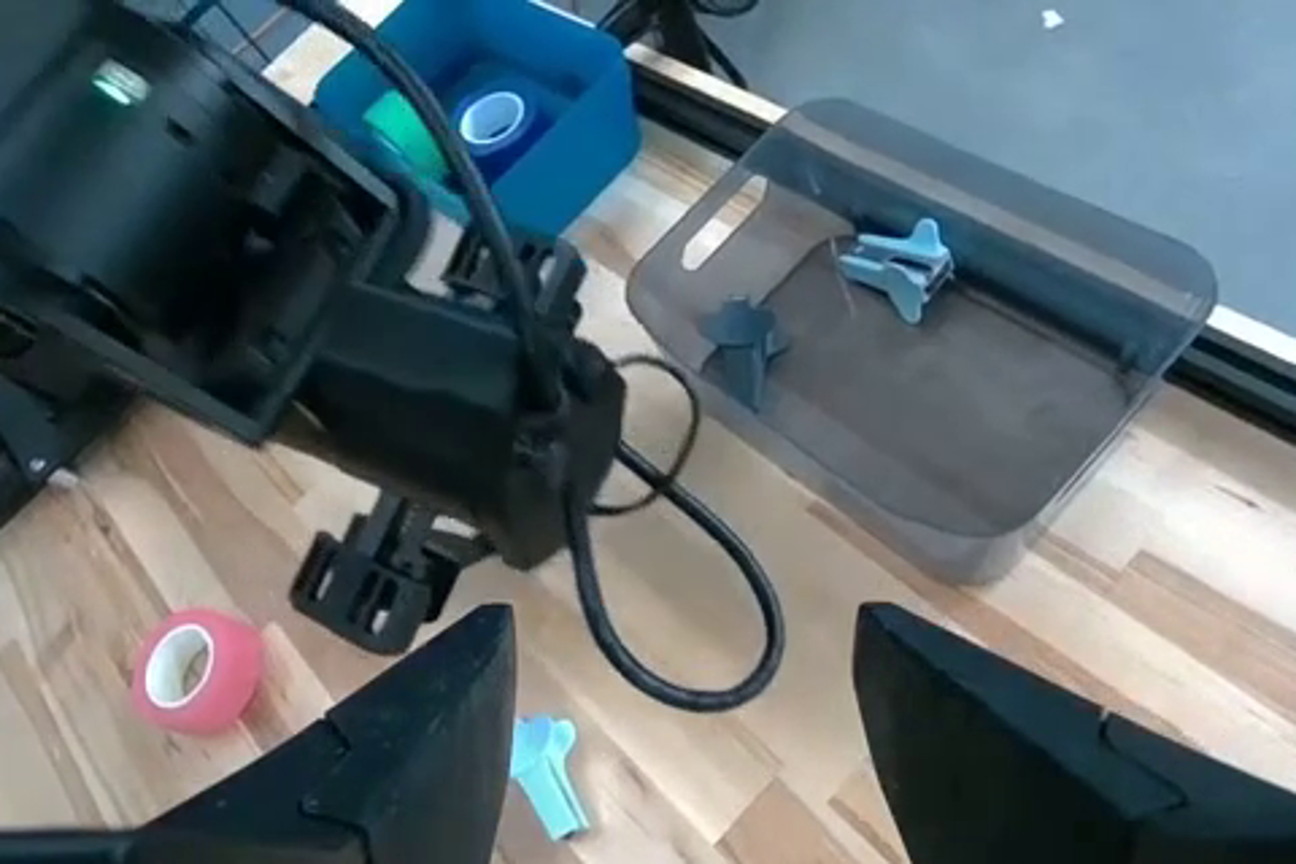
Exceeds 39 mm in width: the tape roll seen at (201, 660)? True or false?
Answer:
True.
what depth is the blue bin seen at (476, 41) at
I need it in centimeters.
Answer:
59.9 cm.
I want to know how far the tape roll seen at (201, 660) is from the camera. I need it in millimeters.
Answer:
469 mm.
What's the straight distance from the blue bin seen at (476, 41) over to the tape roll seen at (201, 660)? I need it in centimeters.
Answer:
43.8 cm.
